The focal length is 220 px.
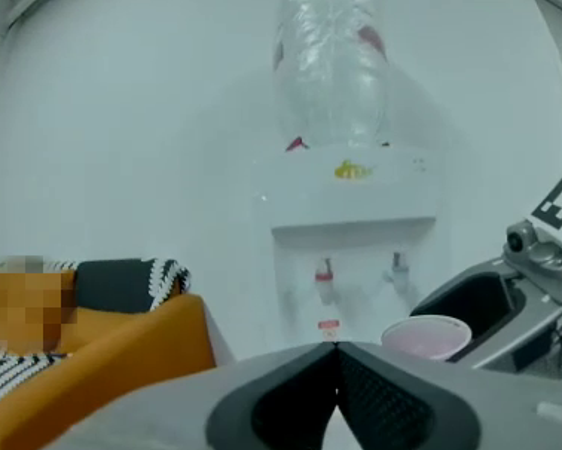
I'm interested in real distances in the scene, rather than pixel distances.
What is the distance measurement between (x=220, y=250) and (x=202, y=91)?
54.9 cm

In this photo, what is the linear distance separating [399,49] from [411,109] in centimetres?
24.9

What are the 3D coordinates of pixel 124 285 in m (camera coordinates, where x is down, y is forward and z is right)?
(0.201, 0.701, -0.538)

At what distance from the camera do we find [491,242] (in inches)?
22.15

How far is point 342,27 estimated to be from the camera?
331 millimetres

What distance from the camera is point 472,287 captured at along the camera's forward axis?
0.535 ft

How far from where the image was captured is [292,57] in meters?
0.363

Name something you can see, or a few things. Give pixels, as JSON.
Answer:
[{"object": "cup", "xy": [428, 334]}, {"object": "dispenser taps", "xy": [324, 275]}]

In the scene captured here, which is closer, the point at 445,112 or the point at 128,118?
the point at 445,112

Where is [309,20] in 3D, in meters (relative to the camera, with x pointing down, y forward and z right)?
(-0.389, 0.337, 0.037)

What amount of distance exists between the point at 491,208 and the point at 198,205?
3.268ft

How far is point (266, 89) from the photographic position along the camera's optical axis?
682mm

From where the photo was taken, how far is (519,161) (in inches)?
21.17

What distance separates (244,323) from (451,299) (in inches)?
26.25

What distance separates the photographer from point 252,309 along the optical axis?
0.714m

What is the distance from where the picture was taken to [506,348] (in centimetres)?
7.9

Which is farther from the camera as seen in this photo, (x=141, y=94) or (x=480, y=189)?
(x=141, y=94)
